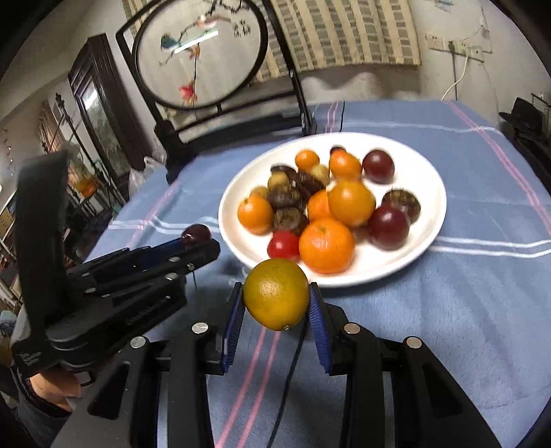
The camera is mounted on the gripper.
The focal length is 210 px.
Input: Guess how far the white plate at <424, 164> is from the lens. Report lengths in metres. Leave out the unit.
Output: 0.195
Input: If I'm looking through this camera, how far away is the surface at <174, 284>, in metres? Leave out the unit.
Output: 0.097
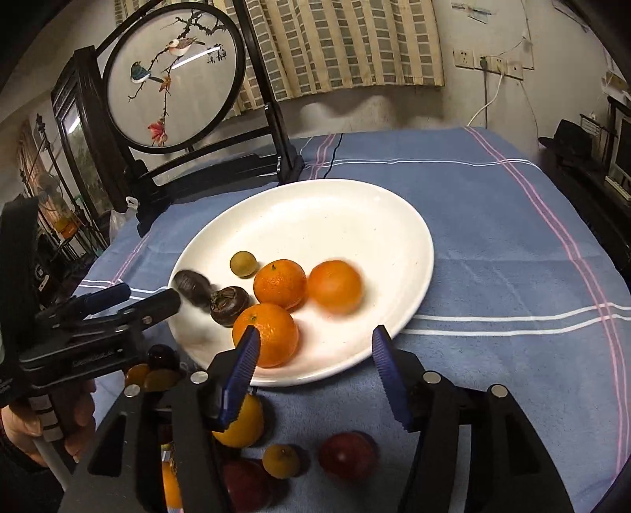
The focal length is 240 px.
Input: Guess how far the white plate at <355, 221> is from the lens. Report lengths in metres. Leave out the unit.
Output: 0.262
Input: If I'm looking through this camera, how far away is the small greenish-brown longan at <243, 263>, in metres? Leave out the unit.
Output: 0.228
